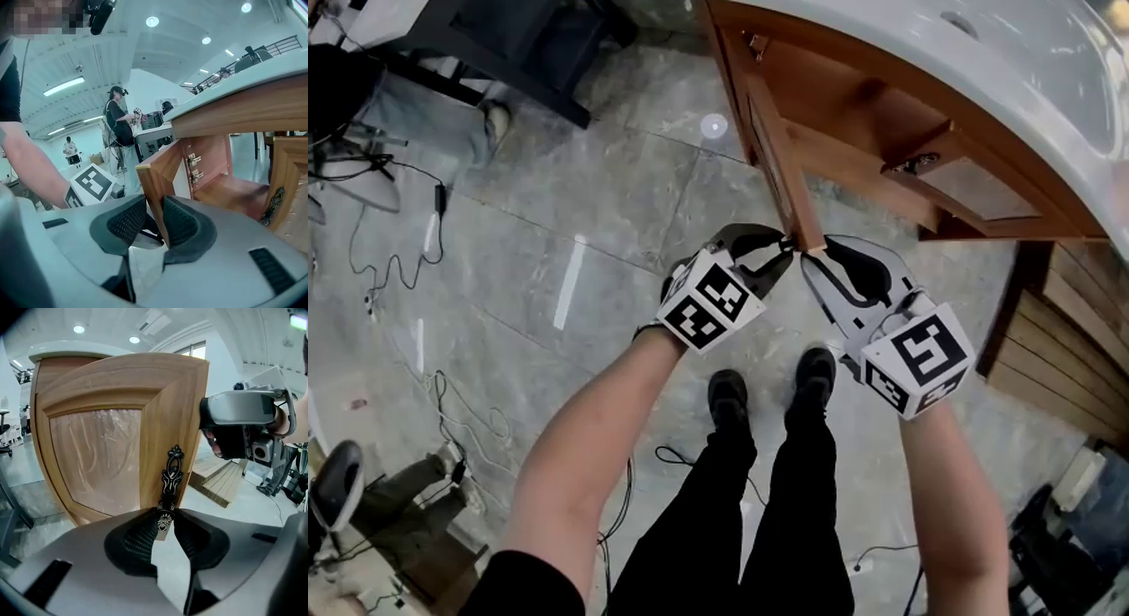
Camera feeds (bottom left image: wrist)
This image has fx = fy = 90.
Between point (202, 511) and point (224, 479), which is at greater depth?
point (224, 479)
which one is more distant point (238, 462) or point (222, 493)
point (238, 462)
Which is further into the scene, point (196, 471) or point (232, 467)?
point (232, 467)
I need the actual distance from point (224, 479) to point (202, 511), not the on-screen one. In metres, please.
0.670
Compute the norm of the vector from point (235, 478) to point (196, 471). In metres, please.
0.800
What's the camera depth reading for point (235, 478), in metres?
1.089
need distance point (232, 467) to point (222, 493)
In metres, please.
1.187
